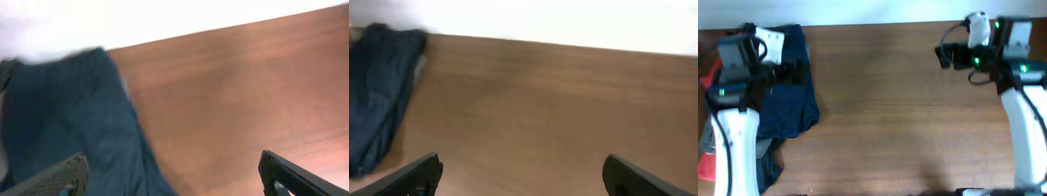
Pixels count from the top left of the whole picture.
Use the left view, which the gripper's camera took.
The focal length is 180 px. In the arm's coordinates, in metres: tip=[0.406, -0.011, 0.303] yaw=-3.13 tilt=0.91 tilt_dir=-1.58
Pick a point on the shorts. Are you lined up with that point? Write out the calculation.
Shorts: pixel (65, 120)
Spot straight below the gripper: (169, 177)
Error right in the picture ≈ -0.212 m
Error up in the picture ≈ 0.101 m
Picture right, in the arm's axes = (cos(yaw), sin(yaw)) = (cos(-3.13), sin(-3.13)) = (-1.000, -0.012)
Picture up, in the arm's axes = (-sin(yaw), cos(yaw)) = (0.012, -1.000)
Move = error right · picture right + error up · picture up = -0.212 · (-1.000, -0.012) + 0.101 · (0.012, -1.000) = (0.213, -0.098) m
Goal = tip + move = (0.406, -0.011) + (0.213, -0.098) = (0.619, -0.109) m
Length of the move = √(0.213² + (-0.098)²) = 0.234 m
Lined up (within 0.02 m)? 0.234 ≥ 0.02, so no
